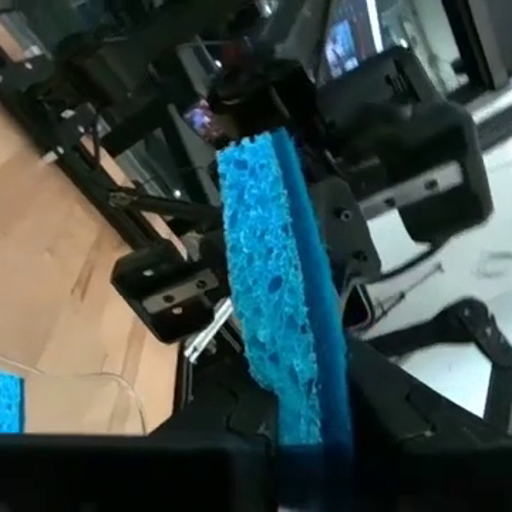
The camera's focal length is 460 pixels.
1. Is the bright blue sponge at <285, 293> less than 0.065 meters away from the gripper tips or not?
Yep
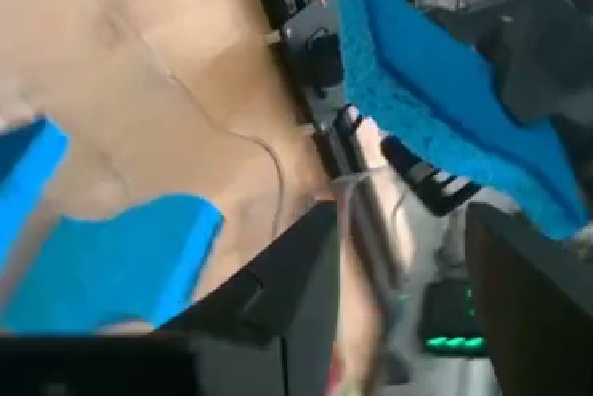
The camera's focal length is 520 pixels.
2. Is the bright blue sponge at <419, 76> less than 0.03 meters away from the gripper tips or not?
Nope
